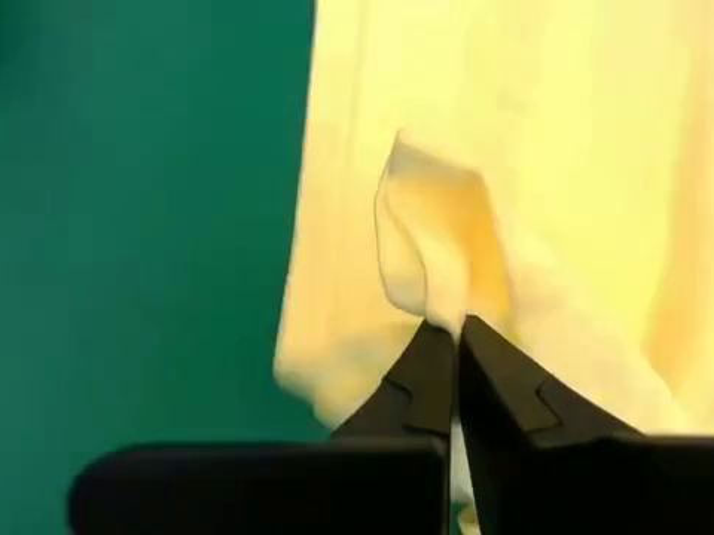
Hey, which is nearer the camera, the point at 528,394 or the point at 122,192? The point at 528,394
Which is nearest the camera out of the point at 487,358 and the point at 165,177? The point at 487,358
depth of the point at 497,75 About 176 mm
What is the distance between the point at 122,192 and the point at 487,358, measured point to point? About 141 mm
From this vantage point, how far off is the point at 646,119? About 178 mm
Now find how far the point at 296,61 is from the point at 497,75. About 75 mm
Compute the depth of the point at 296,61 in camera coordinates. About 180 mm
